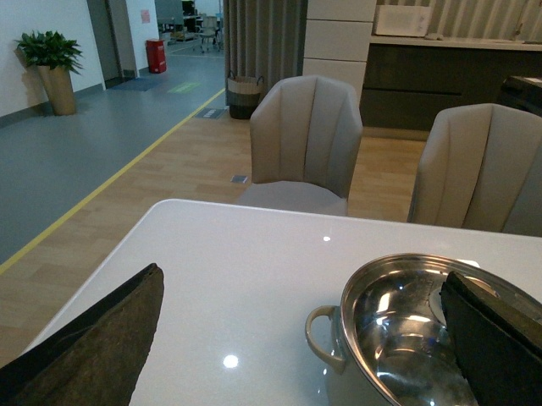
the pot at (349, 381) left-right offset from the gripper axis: Right 7 centimetres.
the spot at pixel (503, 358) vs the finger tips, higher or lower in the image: Lower.
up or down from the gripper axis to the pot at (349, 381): Down.
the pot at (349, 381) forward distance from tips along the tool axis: 12 centimetres.
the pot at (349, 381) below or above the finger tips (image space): Below.
